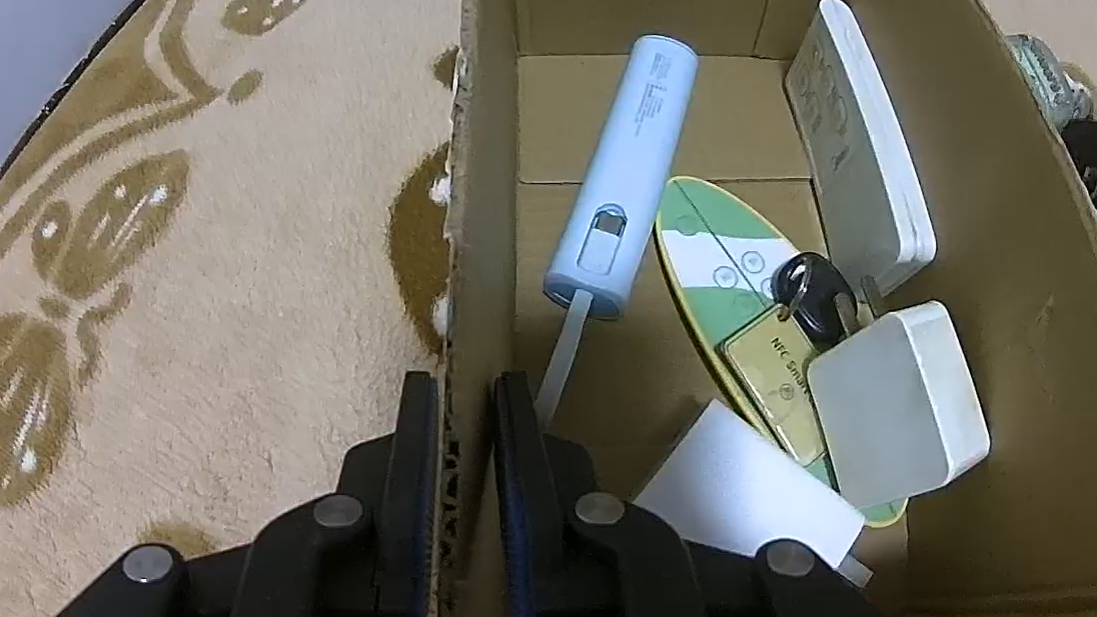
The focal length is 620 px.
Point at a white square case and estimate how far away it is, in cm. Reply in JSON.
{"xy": [898, 404], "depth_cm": 12.8}
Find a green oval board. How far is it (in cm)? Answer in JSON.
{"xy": [712, 257], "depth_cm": 20.1}
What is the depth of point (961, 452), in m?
0.109
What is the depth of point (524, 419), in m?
0.099
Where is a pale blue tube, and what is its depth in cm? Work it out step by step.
Pixel: (623, 180)
Opposite edges: (568, 216), (647, 245)
Apparent size = √((647 − 568)² + (245 − 216)²) = 84 px
Real size ≈ 2.7 cm
Distance = focal length × real size ÷ apparent size = 620 × 2.7 ÷ 84 = 19.9 cm
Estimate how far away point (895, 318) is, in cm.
13.0
